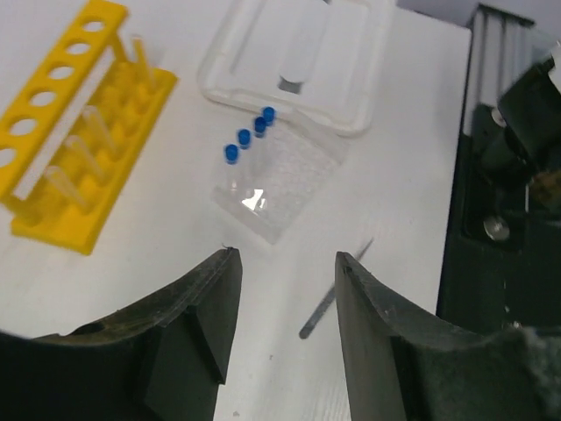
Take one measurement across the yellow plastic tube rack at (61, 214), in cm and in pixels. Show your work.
Actual size: about 21.6 cm
Edge pixels: (11, 231), (144, 51)
Apparent size = sqrt((144 - 11)^2 + (231 - 51)^2) = 224 px
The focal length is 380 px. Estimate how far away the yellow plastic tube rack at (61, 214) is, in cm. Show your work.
Distance from the camera = focal length * actual size / apparent size = 380 * 21.6 / 224 = 36.6 cm
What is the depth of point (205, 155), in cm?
42.4
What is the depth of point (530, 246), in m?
0.42
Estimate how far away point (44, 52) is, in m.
0.46
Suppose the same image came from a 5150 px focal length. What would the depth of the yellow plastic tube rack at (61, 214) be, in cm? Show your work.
Distance from the camera = focal length * actual size / apparent size = 5150 * 21.6 / 224 = 496.6 cm
